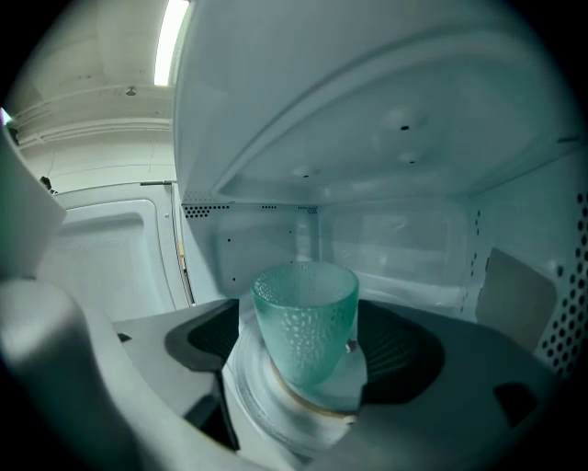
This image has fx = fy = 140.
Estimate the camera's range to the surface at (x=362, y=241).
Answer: 10.3 in
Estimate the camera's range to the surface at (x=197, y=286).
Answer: 6.3 in
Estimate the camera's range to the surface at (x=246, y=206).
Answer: 8.2 in
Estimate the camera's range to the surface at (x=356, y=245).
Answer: 10.7 in
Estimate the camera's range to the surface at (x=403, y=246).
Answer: 8.1 in
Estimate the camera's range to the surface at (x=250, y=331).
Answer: 6.4 in
